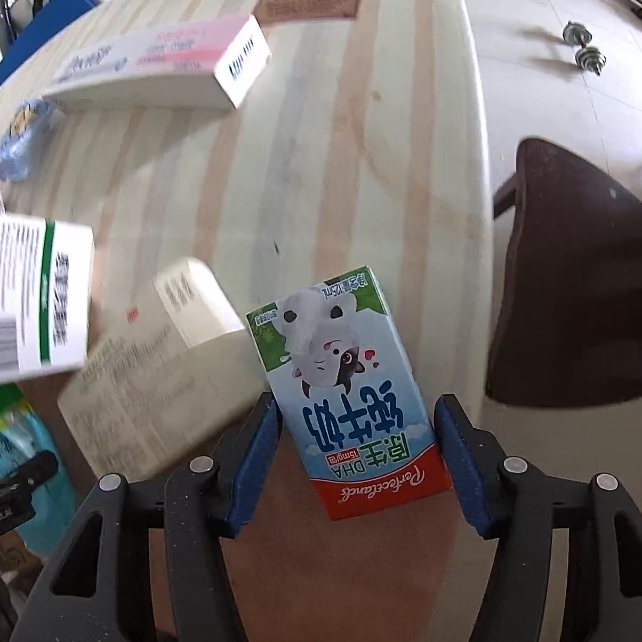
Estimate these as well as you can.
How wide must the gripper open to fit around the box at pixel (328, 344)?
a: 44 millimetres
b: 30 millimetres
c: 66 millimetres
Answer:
a
